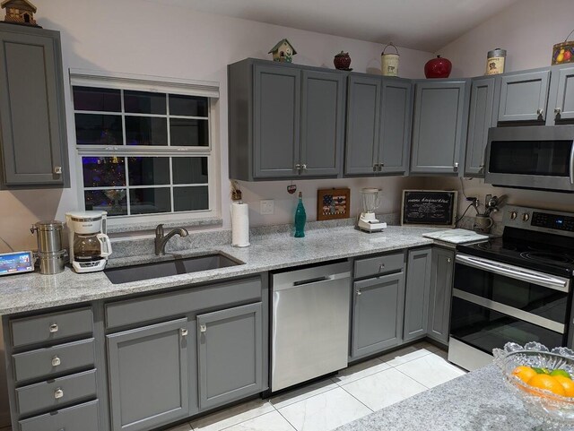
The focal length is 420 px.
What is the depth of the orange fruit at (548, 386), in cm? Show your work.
Edges: (527, 381), (566, 393)
Physical span ~ 9.7 cm
Span in the image = sqrt((566 - 527)**2 + (393 - 381)**2) = 41 px
Depth = focal length * physical span / span in the image = 420 * 9.7 / 41 = 99.4 cm
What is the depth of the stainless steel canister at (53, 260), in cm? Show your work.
Edges: (37, 255), (66, 255)
Physical span ~ 15.7 cm
Span in the image = 66 - 37 = 29 px
Depth = focal length * physical span / span in the image = 420 * 15.7 / 29 = 227.4 cm
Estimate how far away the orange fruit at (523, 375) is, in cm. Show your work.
Edges: (517, 367), (530, 380)
Physical span ~ 4.8 cm
Span in the image = sqrt((530 - 517)**2 + (380 - 367)**2) = 18 px
Depth = focal length * physical span / span in the image = 420 * 4.8 / 18 = 112.0 cm
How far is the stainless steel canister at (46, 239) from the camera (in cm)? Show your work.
Edges: (29, 229), (63, 229)
Physical span ~ 17.8 cm
Span in the image = 63 - 29 = 34 px
Depth = focal length * physical span / span in the image = 420 * 17.8 / 34 = 219.9 cm
